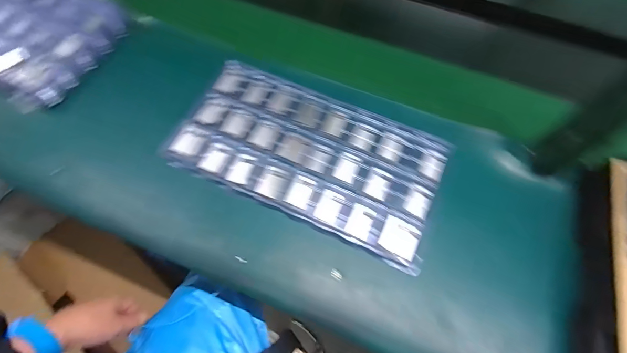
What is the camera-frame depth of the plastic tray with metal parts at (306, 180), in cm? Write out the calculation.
Edges: (198, 103), (430, 210)
Actual size across the view ≈ 37.9 cm
Size in pixels = √((430 − 198)² + (210 − 103)²) = 255 px
Focal length ≈ 320 px
Depth = focal length × actual size ÷ size in pixels = 320 × 37.9 ÷ 255 = 47.6 cm
